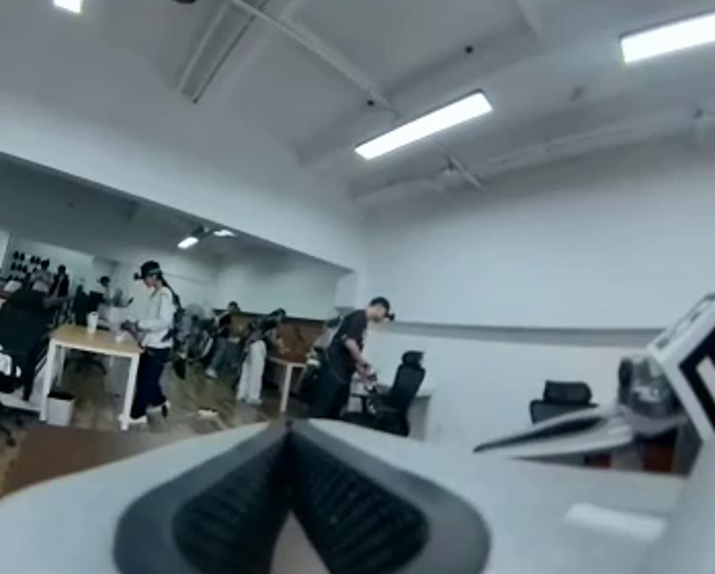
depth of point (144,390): 2.38 m
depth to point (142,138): 2.33 m
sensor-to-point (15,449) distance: 1.08 m
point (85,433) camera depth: 0.66 m
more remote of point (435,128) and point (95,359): point (95,359)
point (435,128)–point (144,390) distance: 3.45 m
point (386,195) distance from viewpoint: 4.26 m
